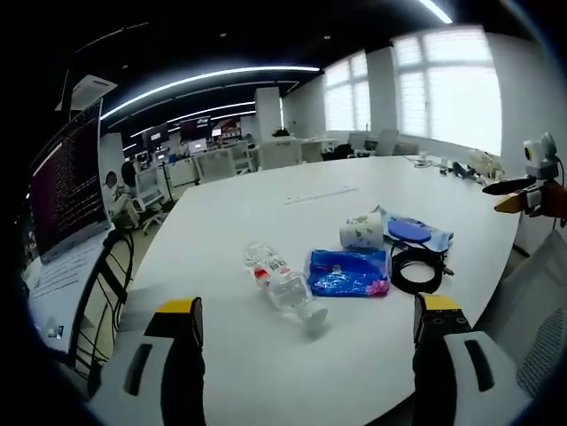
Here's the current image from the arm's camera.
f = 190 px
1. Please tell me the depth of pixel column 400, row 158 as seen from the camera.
About 1.349 meters
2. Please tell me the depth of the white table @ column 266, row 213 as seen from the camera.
About 0.548 meters
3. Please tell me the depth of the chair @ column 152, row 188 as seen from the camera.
About 2.085 meters
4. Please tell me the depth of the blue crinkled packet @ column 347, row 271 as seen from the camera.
About 0.295 meters
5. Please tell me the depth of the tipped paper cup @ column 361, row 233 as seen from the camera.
About 0.330 meters
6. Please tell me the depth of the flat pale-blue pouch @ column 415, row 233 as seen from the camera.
About 0.361 meters
